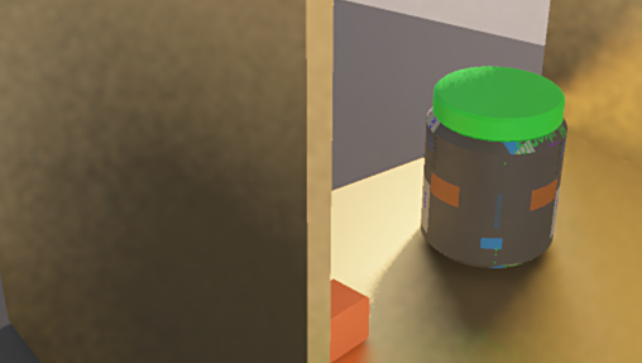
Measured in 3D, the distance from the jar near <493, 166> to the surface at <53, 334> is two hundred fifty-seven millimetres.
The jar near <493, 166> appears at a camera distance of six hundred three millimetres.
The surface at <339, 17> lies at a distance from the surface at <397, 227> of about four hundred eight millimetres.
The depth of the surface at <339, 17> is one thousand forty-four millimetres.
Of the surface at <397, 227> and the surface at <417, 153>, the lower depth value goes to the surface at <397, 227>.
